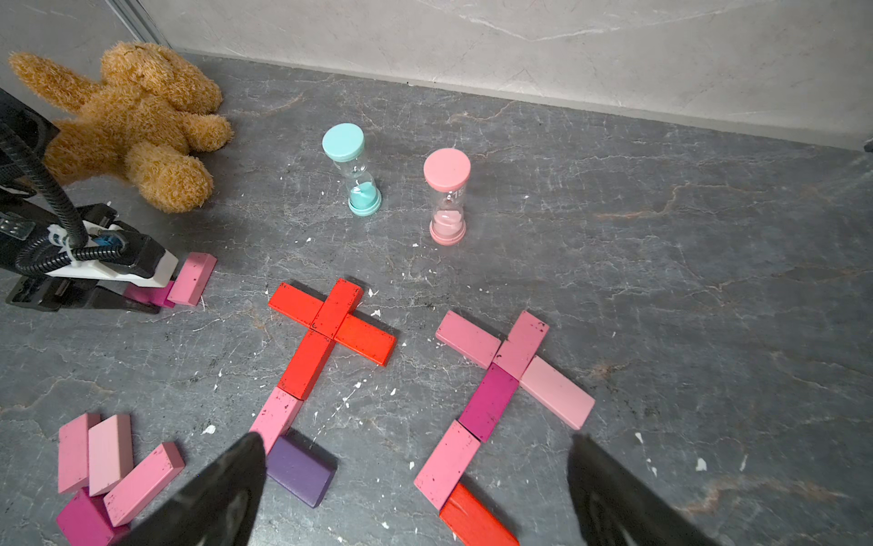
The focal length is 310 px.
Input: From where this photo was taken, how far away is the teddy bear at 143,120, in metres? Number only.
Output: 0.419
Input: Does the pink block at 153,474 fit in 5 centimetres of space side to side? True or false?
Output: true
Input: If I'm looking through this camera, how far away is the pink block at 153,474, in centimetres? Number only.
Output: 28.4
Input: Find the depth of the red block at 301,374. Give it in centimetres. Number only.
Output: 30.4
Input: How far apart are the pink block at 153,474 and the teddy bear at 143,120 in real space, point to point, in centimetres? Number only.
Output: 41.6
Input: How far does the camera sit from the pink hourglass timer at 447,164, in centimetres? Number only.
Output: 28.7
